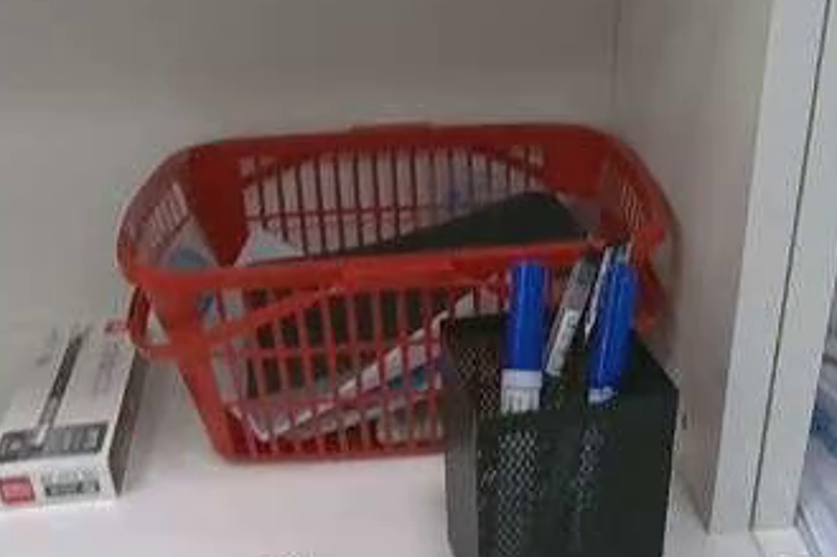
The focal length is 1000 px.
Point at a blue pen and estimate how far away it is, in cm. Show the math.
Position in the image: (530, 278)
Edges: (520, 411), (528, 264)
Apparent size = sqrt((528 - 520)**2 + (411 - 264)**2) = 147 px
Real size ~ 5.2 cm
Depth = focal length * real size / apparent size = 1000 * 5.2 / 147 = 35.4 cm
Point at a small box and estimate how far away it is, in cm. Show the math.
Position in the image: (59, 448)
Edges: (11, 406), (131, 430)
Apparent size = sqrt((131 - 11)**2 + (430 - 406)**2) = 122 px
Real size ~ 6.2 cm
Depth = focal length * real size / apparent size = 1000 * 6.2 / 122 = 50.8 cm
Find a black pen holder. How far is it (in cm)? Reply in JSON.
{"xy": [558, 489], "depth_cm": 35.0}
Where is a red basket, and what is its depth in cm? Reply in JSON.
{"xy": [304, 354], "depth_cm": 44.4}
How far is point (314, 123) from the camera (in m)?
0.571
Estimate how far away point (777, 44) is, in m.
0.328
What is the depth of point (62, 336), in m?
0.558
